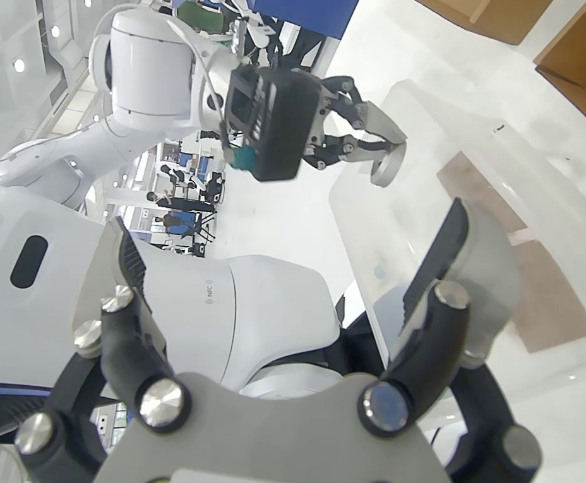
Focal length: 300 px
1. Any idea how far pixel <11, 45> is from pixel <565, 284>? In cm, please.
582.9 cm.
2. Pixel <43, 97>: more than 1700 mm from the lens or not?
Yep.
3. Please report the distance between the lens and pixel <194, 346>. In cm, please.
43.6 cm.
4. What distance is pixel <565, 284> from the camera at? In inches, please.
10.6 in.
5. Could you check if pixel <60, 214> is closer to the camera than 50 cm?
Yep.
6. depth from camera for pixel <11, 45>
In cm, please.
336.5 cm.
